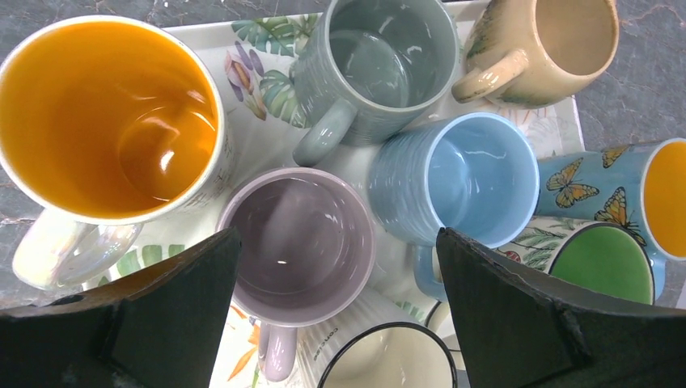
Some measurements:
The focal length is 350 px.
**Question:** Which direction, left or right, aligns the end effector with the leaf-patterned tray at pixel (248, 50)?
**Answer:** Left

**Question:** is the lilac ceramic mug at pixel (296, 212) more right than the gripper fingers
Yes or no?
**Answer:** No

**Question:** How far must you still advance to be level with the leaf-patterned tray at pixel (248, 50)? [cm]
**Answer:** ~18.3 centimeters

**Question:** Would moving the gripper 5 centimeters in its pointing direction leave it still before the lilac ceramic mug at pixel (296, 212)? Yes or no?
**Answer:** Yes

